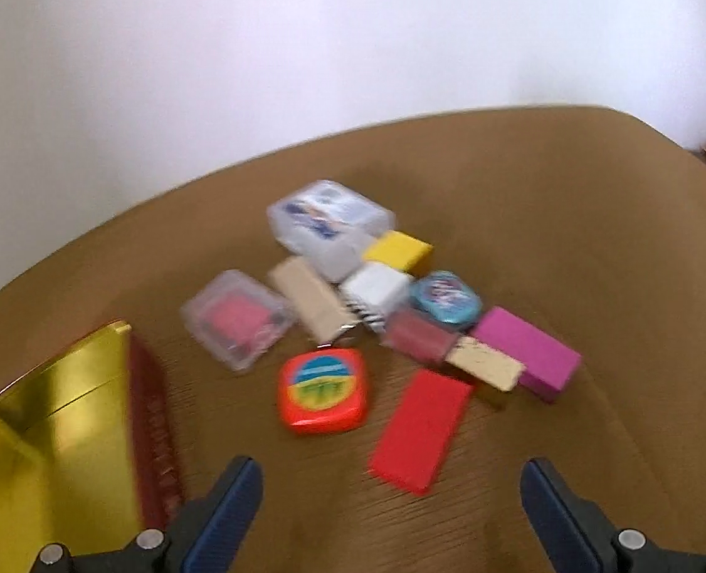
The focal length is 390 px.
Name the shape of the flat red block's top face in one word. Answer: Rectangle
The flat red block @ <421, 431> and the wooden table @ <648, 295>: which one is nearer to the camera? Tell me briefly. Answer: The flat red block.
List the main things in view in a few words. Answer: Coloured blocks, small containers, gold-lined box, brown table, gripper fingers
Please report the distance between the lens and the pink block @ <529, 352>. Tell me briefly. Answer: About 0.20 m.
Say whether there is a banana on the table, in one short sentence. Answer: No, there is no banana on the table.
